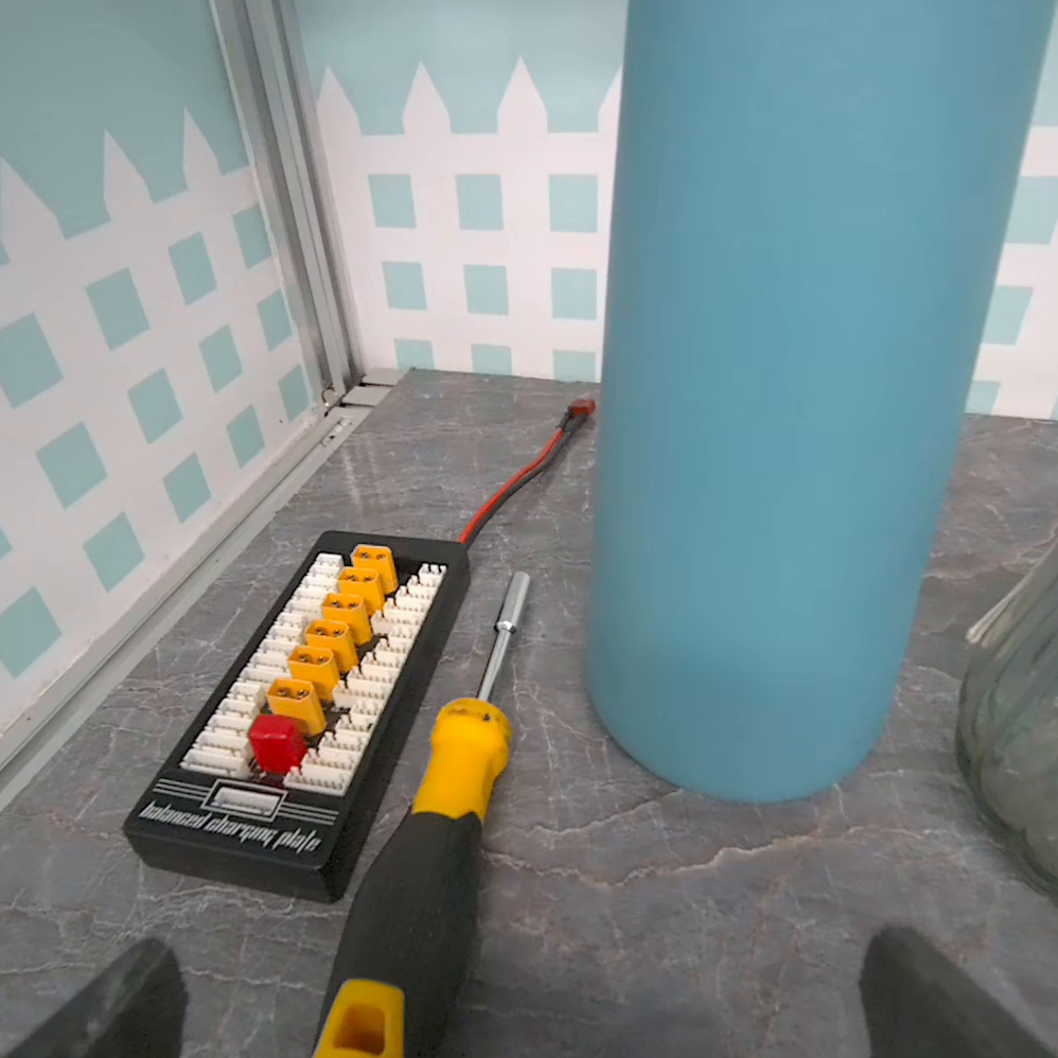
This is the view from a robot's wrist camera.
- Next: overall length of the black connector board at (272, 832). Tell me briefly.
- Probably 13cm.
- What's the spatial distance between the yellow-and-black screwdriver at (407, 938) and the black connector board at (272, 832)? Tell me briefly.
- Estimated: 6cm.
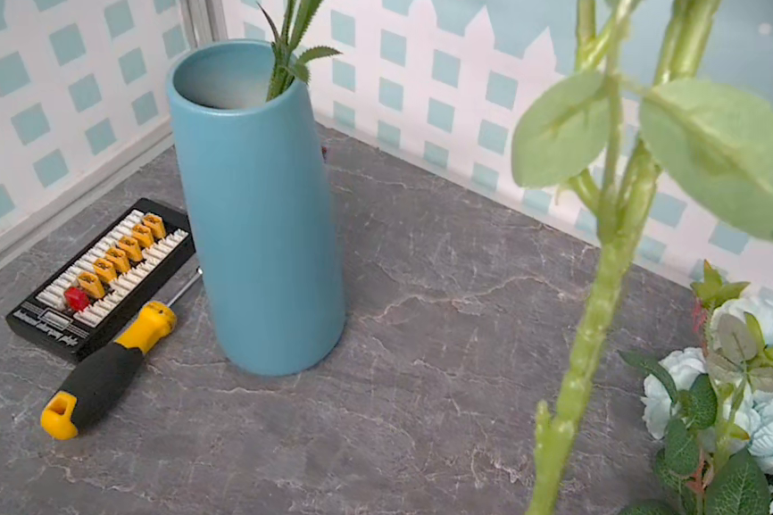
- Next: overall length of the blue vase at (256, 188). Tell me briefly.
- Probably 22cm.
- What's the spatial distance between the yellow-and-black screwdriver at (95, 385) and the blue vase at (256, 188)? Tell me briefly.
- Estimated: 19cm.
